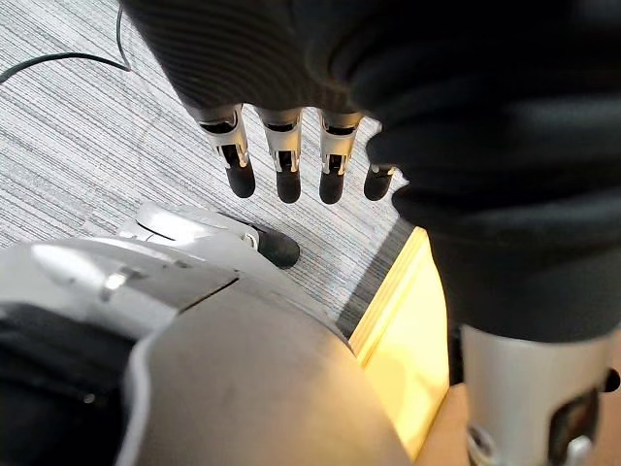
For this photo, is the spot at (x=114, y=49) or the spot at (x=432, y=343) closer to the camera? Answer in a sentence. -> It looks like the spot at (x=432, y=343) is nearer.
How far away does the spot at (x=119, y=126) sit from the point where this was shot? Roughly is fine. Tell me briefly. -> Estimated at 509 millimeters.
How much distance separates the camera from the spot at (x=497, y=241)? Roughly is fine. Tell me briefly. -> Roughly 46 millimeters from the viewpoint.
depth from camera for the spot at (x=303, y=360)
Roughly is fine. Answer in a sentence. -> I'd estimate 91 millimeters.
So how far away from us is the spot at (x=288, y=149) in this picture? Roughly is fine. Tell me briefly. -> Roughly 164 millimeters from the viewpoint.
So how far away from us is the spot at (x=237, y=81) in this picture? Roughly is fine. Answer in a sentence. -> It's about 84 millimeters away.
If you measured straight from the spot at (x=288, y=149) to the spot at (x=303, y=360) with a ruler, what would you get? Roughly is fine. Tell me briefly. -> approx 116 millimeters
